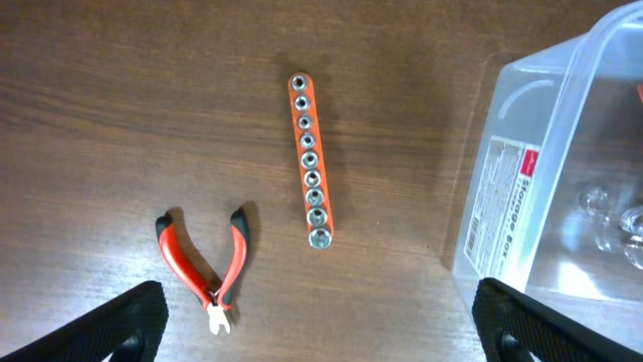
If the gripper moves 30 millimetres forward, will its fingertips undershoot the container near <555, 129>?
yes
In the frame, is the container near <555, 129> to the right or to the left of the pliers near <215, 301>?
right
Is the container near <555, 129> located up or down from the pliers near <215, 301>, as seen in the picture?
up
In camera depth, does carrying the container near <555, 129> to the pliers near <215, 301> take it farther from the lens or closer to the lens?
farther
